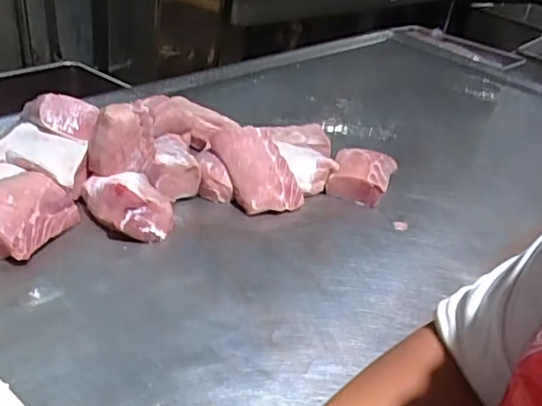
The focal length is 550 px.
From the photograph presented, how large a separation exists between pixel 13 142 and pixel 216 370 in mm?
599

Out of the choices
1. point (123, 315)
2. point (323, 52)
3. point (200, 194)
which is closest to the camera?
point (123, 315)

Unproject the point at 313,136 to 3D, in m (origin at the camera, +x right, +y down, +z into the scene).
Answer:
(0.100, -0.153, 1.310)

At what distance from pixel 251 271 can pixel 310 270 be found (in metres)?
0.108

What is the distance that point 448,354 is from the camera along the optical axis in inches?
14.76

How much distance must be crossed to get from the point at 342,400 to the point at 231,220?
2.439 feet

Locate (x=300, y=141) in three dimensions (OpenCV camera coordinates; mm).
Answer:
(67, -138, 1286)

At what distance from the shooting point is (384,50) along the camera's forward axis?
2296mm

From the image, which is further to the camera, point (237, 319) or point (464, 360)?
point (237, 319)

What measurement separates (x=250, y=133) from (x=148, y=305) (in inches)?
17.81

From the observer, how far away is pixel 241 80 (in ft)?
5.786

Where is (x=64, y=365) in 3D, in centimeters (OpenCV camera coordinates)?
(-27.8, 21.9, 73.4)

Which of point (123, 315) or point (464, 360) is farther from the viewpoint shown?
point (123, 315)

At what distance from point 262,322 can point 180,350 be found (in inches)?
5.26

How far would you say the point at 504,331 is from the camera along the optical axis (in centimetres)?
33.2

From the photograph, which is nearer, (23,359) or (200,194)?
(23,359)

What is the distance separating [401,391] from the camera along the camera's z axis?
36.1 cm

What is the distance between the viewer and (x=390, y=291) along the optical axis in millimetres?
951

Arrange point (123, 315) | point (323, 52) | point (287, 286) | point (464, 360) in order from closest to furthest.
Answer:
point (464, 360)
point (123, 315)
point (287, 286)
point (323, 52)

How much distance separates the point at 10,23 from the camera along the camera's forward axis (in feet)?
8.286

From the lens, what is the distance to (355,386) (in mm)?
375

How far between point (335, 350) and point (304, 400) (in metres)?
0.106

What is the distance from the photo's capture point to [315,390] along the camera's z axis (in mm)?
742
